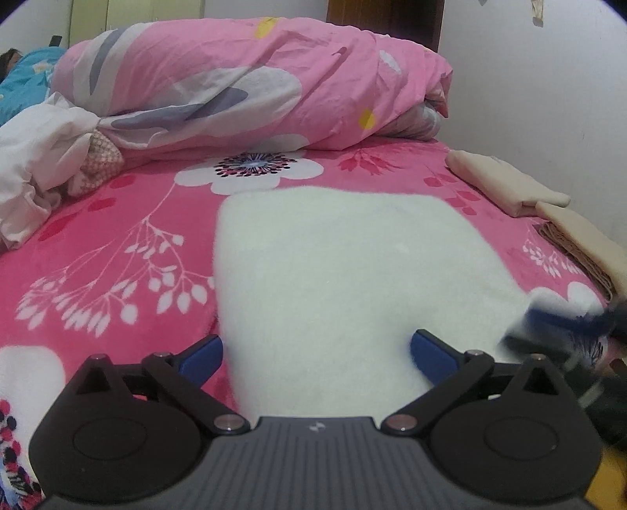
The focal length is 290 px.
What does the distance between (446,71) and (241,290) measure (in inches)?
39.67

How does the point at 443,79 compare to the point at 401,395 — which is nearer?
the point at 401,395

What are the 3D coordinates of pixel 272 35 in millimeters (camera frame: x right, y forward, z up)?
(-82, 425, 449)

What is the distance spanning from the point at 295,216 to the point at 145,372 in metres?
0.172

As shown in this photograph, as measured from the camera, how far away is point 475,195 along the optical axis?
0.504 metres

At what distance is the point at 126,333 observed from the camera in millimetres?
179

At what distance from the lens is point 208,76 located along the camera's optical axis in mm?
377

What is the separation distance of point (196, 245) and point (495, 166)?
2.034 feet

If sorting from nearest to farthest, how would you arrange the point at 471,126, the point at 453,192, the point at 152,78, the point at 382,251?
the point at 382,251
the point at 152,78
the point at 453,192
the point at 471,126

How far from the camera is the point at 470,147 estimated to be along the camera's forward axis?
151.4 cm

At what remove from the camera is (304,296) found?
0.526 ft

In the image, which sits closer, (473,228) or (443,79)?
(473,228)

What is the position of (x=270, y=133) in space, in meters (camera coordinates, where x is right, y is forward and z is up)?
(-0.079, 0.471, 0.240)

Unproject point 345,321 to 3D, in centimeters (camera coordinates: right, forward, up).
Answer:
(1.5, 14.8, -2.6)

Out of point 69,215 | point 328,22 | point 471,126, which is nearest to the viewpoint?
point 69,215

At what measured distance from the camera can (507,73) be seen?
1.082 m

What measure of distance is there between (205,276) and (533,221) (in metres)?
0.542

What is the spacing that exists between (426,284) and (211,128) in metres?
0.426

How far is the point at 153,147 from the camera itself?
409 mm

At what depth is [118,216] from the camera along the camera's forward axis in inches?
12.33

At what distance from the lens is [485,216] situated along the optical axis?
1.370 feet

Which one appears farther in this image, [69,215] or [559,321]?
[69,215]

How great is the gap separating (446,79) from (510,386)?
1046 millimetres
